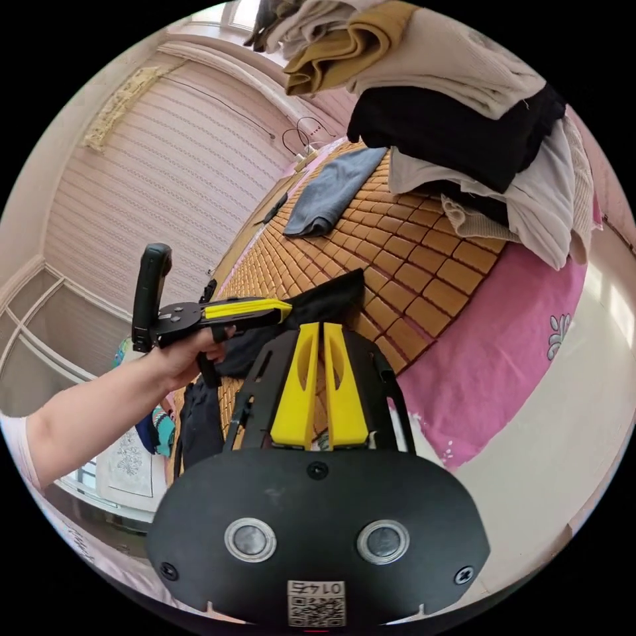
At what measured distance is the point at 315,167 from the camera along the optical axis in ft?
2.23

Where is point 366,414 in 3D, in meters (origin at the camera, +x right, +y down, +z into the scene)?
(0.019, 0.035, 0.065)

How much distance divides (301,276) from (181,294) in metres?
2.00

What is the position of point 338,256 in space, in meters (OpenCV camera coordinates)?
(0.033, -0.103, 0.272)

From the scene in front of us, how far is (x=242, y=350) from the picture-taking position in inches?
14.67

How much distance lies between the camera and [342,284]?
210mm

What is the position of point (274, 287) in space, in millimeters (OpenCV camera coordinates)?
(-96, -82, 403)

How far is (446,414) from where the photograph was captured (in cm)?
11.6

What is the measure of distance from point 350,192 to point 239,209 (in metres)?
1.61

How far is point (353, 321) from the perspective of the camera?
0.21 m

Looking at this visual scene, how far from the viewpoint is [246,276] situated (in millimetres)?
625

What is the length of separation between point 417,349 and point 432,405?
4.9 centimetres

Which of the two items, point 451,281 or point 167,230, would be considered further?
point 167,230

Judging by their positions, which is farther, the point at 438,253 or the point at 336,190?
the point at 336,190

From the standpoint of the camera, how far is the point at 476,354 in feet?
0.36

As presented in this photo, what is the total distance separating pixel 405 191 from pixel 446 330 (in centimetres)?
19.7

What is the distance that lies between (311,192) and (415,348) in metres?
0.46

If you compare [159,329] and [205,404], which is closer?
[159,329]

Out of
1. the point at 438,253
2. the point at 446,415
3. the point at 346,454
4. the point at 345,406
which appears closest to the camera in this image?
the point at 346,454

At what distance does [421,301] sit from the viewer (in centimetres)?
15.7

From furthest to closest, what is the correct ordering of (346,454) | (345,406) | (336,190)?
(336,190), (345,406), (346,454)

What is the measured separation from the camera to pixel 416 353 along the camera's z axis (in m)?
0.15

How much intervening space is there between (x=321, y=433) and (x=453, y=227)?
26.2cm
